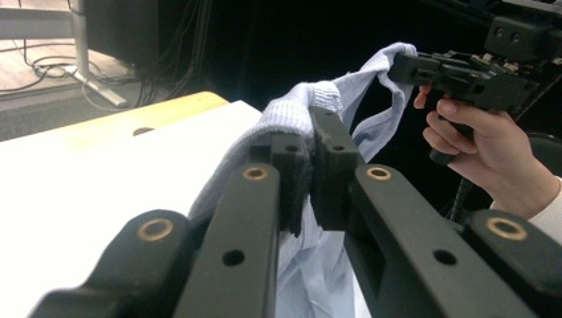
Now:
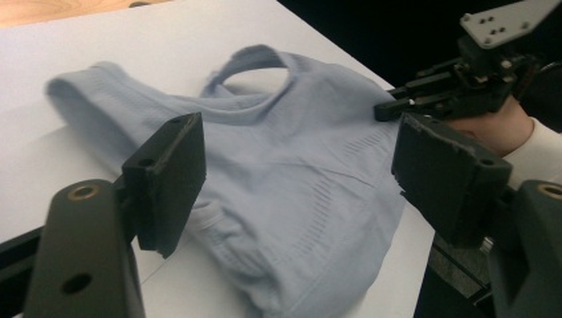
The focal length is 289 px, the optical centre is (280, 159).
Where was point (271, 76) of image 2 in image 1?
hidden
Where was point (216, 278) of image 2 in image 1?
out of view
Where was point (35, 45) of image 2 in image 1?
[55, 182]
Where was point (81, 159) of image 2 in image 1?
hidden
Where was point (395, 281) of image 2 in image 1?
out of view
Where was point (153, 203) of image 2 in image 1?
on the gripper
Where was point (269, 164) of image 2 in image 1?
hidden
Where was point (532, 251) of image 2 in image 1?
on the gripper
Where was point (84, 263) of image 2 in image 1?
on the gripper
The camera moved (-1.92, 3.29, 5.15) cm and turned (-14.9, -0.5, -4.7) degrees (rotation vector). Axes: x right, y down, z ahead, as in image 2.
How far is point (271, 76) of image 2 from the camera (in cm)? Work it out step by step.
Same point in image 1: hidden, so can't triangulate
Depth ≈ 42.2 cm
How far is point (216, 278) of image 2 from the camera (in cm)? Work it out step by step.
Same point in image 1: out of view, so can't triangulate
Depth ≈ 22.9 cm
